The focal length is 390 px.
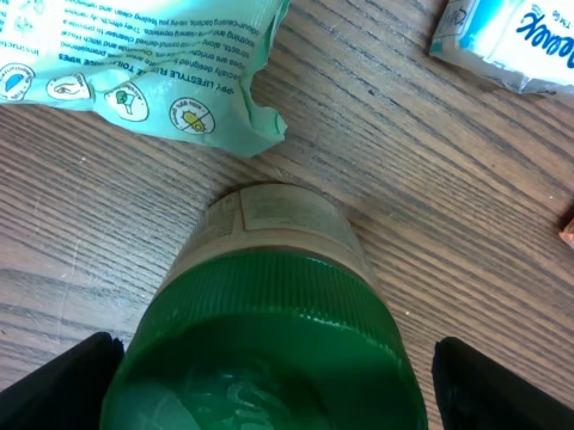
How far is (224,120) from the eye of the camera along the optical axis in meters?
0.104

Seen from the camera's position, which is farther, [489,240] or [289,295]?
[489,240]

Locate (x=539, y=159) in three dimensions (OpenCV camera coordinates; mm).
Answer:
(95, -21, 145)

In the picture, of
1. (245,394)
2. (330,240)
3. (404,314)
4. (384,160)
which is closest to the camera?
(245,394)

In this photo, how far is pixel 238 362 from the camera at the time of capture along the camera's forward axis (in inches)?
2.70

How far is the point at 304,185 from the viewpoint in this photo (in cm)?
14.7

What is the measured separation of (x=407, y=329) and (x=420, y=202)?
0.189 ft

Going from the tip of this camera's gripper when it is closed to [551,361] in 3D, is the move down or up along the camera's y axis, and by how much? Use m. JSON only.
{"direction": "down", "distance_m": 0.032}

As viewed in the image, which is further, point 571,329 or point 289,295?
point 571,329

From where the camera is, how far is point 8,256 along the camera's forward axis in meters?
0.156

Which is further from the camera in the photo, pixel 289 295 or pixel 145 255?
pixel 145 255

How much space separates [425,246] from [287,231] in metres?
0.082

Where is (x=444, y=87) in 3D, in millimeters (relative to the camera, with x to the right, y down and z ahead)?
(56, -45, 136)

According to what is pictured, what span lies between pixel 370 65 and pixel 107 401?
0.405 feet

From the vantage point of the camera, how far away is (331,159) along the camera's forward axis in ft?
0.473

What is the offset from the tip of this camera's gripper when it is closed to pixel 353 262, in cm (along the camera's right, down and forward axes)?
(1.7, -2.3, 0.1)

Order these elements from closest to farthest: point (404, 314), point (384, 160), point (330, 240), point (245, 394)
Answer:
point (245, 394) → point (330, 240) → point (384, 160) → point (404, 314)

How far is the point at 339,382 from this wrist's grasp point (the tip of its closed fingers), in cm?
2.6

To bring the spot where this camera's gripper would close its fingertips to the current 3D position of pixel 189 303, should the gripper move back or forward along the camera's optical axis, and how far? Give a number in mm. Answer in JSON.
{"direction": "back", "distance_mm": 23}

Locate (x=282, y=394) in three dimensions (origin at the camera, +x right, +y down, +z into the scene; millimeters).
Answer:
(-1, 33, 71)

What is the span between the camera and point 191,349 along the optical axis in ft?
0.222

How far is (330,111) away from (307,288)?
8.3 centimetres

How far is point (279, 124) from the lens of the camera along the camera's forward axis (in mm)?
118

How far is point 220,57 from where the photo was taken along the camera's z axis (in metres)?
0.096

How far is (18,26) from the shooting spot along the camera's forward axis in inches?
4.21

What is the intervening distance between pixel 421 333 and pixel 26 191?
171 mm

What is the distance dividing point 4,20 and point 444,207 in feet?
0.510
